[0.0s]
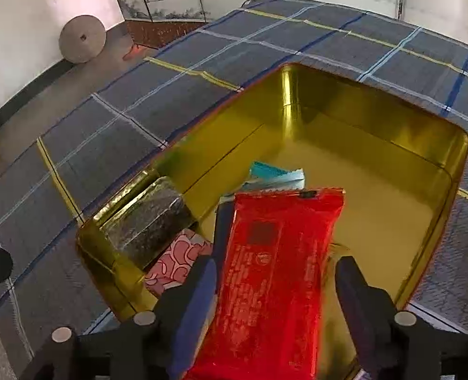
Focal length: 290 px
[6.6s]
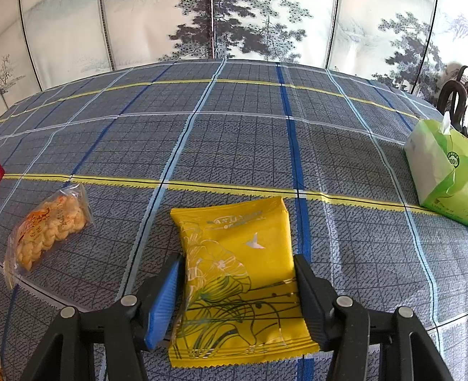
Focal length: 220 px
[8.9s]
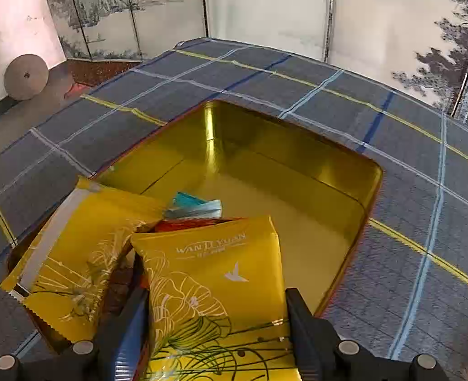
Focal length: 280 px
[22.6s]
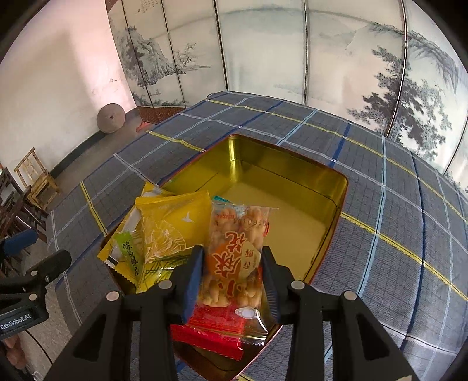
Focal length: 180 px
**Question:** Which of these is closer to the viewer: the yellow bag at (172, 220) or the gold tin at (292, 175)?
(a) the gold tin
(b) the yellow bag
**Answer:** (b)

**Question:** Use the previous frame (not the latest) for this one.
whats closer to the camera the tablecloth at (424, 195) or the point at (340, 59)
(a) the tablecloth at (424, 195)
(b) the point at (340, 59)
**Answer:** (a)

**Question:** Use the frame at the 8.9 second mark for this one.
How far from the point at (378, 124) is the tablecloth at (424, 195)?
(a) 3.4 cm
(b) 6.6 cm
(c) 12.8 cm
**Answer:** (c)

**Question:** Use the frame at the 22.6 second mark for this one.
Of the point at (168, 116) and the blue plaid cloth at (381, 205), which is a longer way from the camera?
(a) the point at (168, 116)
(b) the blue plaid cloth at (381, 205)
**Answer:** (a)

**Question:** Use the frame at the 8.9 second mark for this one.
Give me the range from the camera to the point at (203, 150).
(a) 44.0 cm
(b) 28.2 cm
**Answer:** (b)

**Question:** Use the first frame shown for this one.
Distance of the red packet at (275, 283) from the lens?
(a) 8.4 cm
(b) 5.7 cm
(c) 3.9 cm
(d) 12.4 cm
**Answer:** (d)

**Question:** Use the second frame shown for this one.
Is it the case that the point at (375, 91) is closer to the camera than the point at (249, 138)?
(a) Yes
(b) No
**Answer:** (b)

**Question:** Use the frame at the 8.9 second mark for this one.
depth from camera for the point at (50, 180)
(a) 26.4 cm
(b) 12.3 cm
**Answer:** (a)

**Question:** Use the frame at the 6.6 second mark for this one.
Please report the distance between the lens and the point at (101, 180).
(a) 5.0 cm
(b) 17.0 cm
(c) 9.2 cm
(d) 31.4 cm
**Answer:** (b)

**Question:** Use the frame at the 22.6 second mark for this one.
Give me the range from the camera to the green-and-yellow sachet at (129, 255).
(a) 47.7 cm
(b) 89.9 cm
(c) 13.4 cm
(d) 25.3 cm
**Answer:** (c)

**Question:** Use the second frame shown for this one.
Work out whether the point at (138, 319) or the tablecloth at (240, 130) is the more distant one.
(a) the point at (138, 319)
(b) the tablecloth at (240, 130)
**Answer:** (b)

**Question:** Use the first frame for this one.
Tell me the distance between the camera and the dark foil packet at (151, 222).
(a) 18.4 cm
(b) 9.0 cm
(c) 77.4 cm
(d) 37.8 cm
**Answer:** (a)

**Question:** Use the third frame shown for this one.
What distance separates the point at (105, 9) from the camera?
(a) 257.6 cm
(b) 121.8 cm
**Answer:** (b)

